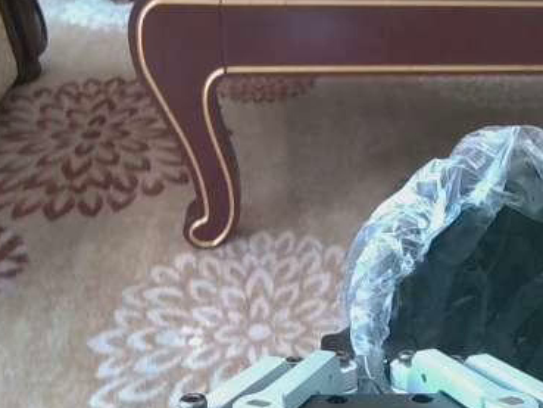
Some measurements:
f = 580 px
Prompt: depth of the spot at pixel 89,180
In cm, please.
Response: 116.3 cm

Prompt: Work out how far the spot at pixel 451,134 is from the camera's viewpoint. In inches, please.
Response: 50.2 in

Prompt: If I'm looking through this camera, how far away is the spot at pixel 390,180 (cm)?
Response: 113.0 cm

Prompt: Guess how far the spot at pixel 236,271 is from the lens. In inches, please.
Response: 37.1 in

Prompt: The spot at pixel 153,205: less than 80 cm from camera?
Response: no

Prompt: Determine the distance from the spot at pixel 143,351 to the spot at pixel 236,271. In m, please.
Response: 0.195 m

